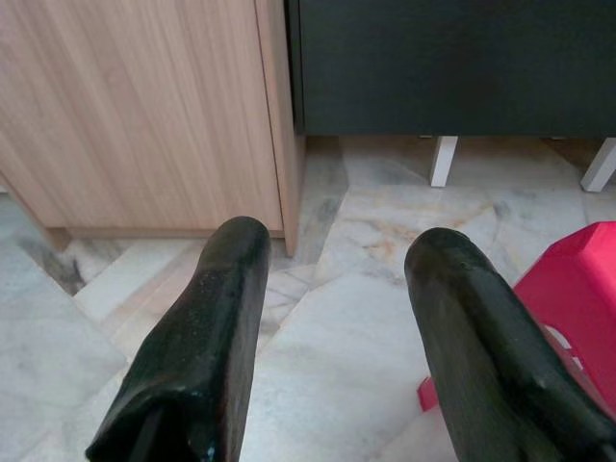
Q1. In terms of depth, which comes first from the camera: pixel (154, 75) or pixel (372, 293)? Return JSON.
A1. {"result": "pixel (154, 75)"}

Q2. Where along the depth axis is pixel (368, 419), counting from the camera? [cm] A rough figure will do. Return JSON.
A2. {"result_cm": 65}

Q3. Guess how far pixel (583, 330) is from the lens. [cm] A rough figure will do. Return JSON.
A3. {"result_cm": 31}

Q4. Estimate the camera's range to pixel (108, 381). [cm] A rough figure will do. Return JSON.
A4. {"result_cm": 72}

